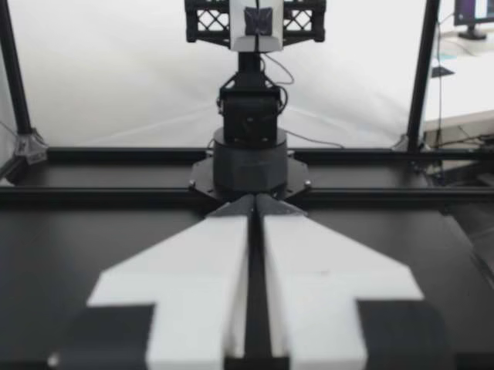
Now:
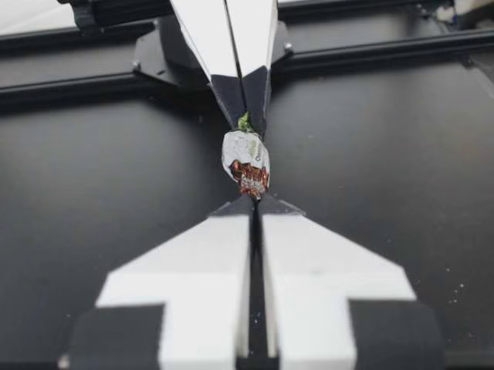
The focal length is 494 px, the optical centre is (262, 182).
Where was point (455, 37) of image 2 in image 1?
[437, 191]
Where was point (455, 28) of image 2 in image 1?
[440, 182]
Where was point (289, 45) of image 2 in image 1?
[308, 182]
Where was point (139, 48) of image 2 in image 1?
[194, 171]
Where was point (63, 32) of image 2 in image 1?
[135, 151]
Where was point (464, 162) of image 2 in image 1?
[432, 284]
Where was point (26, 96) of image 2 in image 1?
[105, 197]
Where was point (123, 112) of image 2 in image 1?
[178, 218]
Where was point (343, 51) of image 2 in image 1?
[350, 191]
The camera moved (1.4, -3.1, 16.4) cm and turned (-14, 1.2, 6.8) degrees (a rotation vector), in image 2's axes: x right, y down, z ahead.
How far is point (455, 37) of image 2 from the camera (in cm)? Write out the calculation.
In image 1: (437, 191)
Lens distortion: small
Corrected for the turn = (437, 191) rotated by (14, -1.2, -6.8) degrees = (423, 48)
Parallax in x = 423 - 455 = -32 px
Pixels from centre = 423 - 262 = 161 px
Depth = (focal length * move right - pixels from centre * move ahead) / parallax = (494 * 1.4 - 161 * 16.4) / (-32) = (691.6 - 2640.4) / (-32) = -1948.8 / (-32) = 60.9 cm
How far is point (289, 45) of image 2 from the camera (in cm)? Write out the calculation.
In image 1: (308, 182)
Lens distortion: small
Corrected for the turn = (308, 182) rotated by (14, -1.2, -6.8) degrees = (291, 54)
Parallax in y = 54 - 45 = 9 px, too small to triangulate
Estimated depth ~ 60.5 cm
